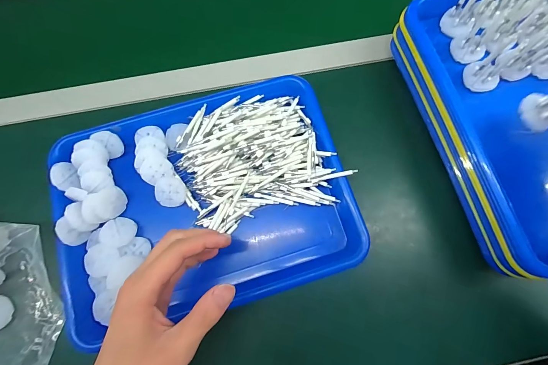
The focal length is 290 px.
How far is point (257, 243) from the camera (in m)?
0.318
